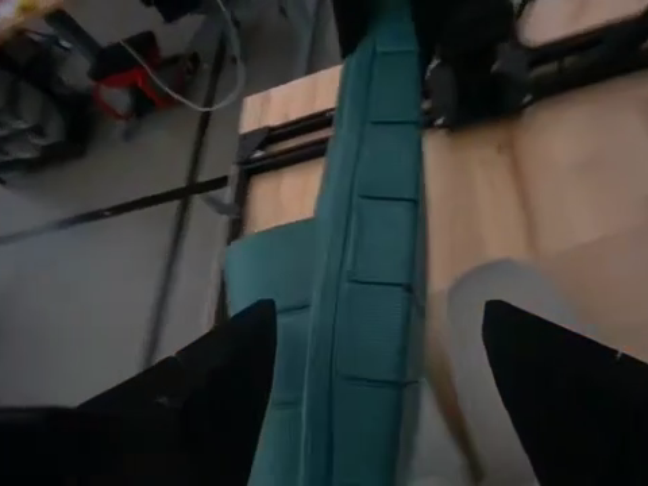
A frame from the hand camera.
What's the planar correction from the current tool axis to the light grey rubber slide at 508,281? Right 10.0 cm, down 6.5 cm
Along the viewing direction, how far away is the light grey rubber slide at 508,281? Approx. 28.9 cm
